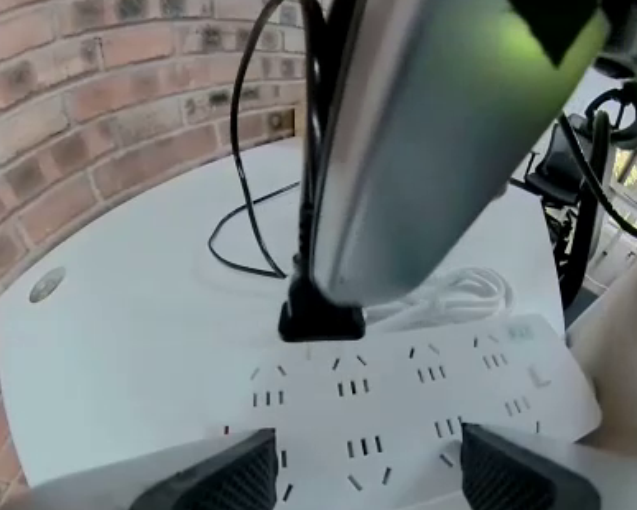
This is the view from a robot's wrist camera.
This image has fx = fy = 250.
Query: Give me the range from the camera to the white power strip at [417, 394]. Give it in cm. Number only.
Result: 10.8
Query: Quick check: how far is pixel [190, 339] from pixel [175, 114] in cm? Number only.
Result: 40.9
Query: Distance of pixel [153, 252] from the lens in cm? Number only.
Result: 26.0
